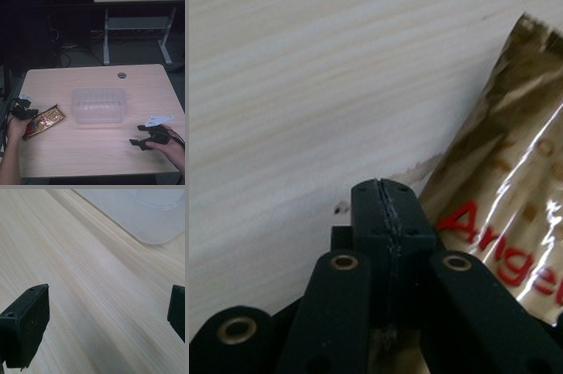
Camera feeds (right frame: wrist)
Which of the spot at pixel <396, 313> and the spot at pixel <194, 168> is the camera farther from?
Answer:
The spot at pixel <194, 168>.
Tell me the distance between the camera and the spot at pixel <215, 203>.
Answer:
0.135 meters.
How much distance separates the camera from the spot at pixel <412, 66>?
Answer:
0.160 meters.
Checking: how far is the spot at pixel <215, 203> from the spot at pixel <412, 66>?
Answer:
0.107 meters.
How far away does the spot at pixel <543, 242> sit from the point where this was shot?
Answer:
0.120 meters.
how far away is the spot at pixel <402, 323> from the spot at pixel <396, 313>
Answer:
0.003 meters.
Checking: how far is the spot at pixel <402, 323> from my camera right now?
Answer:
0.080 meters.
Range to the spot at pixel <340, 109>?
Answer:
0.151 meters.
